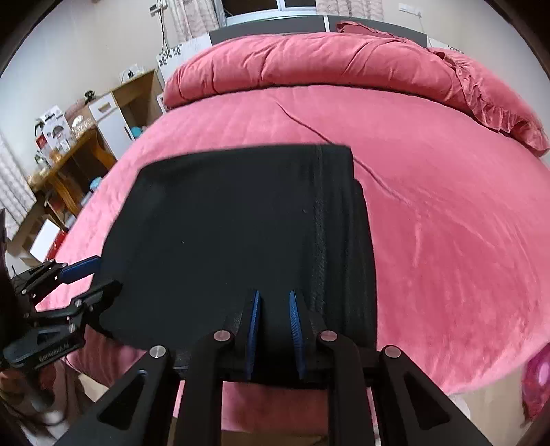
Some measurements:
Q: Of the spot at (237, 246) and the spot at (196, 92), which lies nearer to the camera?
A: the spot at (237, 246)
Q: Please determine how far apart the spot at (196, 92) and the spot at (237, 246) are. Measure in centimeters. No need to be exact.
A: about 73 cm
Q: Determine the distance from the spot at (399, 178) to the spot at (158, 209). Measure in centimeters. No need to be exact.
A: about 29 cm
